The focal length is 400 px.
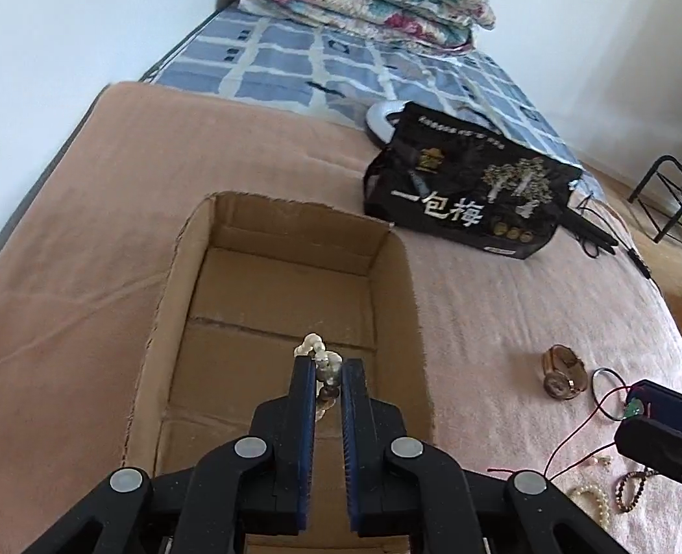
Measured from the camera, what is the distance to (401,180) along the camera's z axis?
40.5 cm

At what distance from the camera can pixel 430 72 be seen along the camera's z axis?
3.132 feet

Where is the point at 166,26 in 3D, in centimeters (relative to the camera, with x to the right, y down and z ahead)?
(-32.9, -47.8, 60.0)

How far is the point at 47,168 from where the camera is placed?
0.35 meters

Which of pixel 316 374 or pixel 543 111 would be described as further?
pixel 543 111

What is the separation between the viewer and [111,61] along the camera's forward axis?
43.8 cm

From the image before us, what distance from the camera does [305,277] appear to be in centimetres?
35.6

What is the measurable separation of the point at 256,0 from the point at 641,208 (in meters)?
2.17

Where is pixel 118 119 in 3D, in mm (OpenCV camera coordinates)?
(-280, -199, 422)

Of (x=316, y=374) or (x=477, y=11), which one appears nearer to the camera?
(x=316, y=374)

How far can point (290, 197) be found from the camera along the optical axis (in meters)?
0.43

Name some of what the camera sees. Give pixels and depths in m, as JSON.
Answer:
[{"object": "cardboard box", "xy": [392, 313], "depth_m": 0.318}]

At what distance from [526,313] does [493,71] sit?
3.913ft

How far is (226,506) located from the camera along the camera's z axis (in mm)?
62

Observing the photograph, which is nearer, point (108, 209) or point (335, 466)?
point (335, 466)

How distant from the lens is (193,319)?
297 mm

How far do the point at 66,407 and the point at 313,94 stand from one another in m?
0.60

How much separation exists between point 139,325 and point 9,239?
0.17 metres
